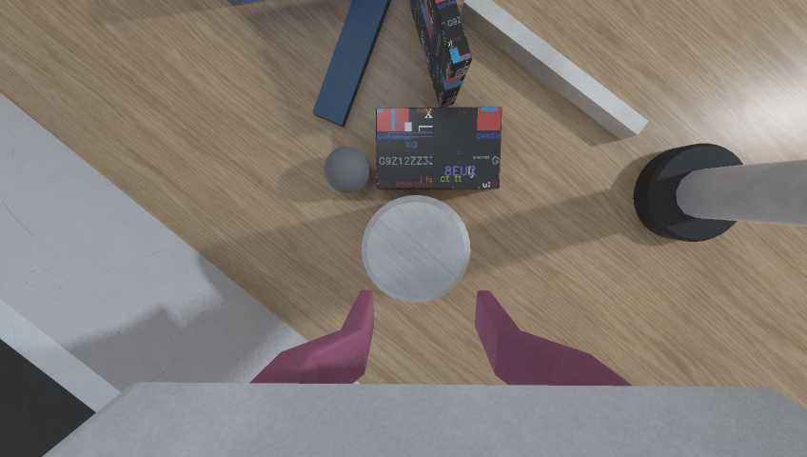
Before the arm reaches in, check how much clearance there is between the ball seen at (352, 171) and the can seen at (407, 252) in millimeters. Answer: 31mm
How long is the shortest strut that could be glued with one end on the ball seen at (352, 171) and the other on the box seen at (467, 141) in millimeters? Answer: 7mm
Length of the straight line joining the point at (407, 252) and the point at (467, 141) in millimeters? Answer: 134mm
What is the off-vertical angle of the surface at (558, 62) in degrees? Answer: 90°
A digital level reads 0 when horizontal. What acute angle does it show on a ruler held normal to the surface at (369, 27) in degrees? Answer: 90°
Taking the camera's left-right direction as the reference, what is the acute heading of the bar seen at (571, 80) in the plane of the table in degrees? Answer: 36°
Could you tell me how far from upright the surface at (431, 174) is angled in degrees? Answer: 90°
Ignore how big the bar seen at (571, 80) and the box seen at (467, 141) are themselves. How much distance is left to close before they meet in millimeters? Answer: 54mm
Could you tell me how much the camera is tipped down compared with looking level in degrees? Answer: 84°
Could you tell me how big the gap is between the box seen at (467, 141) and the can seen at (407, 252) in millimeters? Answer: 7mm
